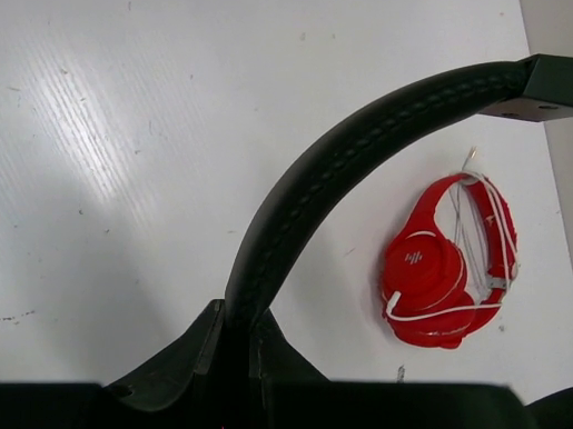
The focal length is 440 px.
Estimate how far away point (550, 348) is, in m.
0.611
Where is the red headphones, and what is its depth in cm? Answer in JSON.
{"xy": [428, 309], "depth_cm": 42.4}
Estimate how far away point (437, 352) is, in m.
0.534
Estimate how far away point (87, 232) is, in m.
0.366
